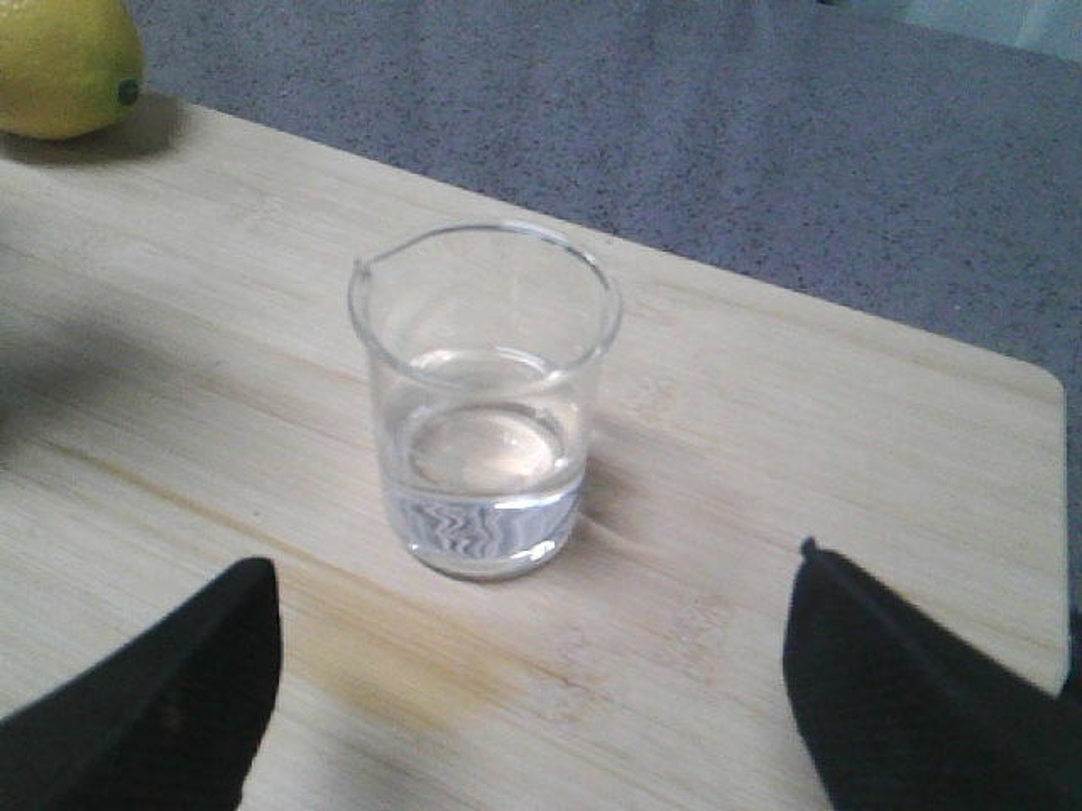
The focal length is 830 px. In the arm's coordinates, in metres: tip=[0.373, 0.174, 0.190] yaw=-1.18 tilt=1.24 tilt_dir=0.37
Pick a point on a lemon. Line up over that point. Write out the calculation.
Lemon: pixel (70, 51)
Spot straight below the gripper: (540, 770)
Offset right in the picture ≈ -0.143 m
Offset up in the picture ≈ 0.194 m
Picture right, in the arm's axes = (cos(yaw), sin(yaw)) = (cos(-1.18), sin(-1.18)) = (0.381, -0.925)
Picture up, in the arm's axes = (-sin(yaw), cos(yaw)) = (0.925, 0.381)
Move = offset right * picture right + offset up * picture up = -0.143 * (0.381, -0.925) + 0.194 * (0.925, 0.381) = (0.125, 0.206) m
Goal = tip + move = (0.373, 0.174) + (0.125, 0.206) = (0.498, 0.380) m
Distance to move = sqrt(0.125^2 + 0.206^2) = 0.241 m
Lined up before the move (within 0.02 m)? 0.241 >= 0.02, so no
